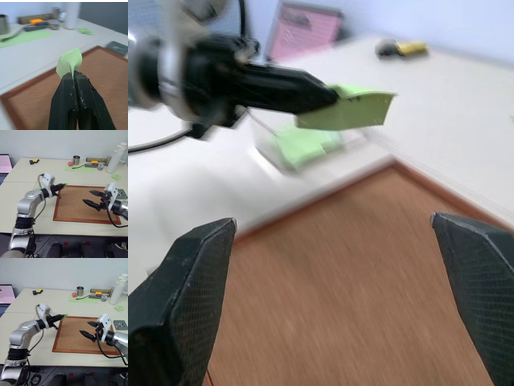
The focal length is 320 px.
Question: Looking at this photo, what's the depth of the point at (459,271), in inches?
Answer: about 3.5 inches

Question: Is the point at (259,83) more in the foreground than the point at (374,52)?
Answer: yes

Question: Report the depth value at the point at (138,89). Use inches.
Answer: about 8.3 inches

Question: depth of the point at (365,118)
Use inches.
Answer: about 8.8 inches

